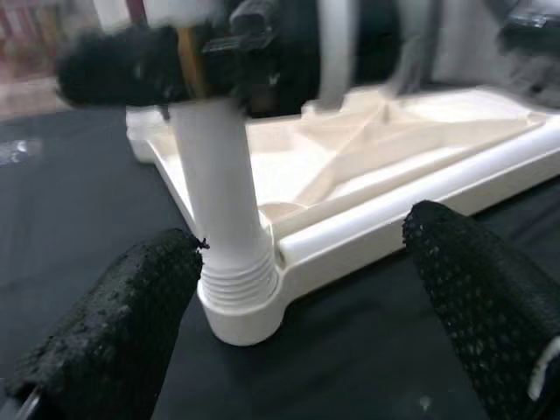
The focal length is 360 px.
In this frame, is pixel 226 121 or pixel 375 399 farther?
pixel 375 399

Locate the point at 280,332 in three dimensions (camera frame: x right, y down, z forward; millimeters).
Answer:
(-3, 81, 235)

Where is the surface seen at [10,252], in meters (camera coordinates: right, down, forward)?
(-0.249, 0.038, 0.320)

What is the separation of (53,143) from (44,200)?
165 mm

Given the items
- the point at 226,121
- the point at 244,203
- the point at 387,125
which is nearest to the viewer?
the point at 226,121

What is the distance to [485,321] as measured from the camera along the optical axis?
0.221 feet

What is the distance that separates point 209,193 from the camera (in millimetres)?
180

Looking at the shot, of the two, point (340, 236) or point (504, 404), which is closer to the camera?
point (504, 404)

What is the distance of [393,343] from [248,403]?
9.6 centimetres

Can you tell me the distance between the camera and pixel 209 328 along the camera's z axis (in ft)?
0.79

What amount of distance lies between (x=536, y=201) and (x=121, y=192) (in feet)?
1.36

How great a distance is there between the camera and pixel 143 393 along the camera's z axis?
2.62 inches

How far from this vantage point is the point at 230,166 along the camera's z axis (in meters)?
0.17

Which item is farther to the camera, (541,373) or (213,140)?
(213,140)

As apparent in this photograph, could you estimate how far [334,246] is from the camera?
0.25 m

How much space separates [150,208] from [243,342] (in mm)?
198

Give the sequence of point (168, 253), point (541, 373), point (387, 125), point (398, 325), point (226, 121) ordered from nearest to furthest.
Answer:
point (541, 373), point (168, 253), point (226, 121), point (398, 325), point (387, 125)

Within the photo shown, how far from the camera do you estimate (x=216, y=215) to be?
187mm

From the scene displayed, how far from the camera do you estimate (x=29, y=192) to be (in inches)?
15.80

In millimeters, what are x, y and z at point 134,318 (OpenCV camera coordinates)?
(-27, 20, 64)

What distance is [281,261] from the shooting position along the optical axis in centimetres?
24.2

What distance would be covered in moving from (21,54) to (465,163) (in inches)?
42.20

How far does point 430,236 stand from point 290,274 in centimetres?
15.6
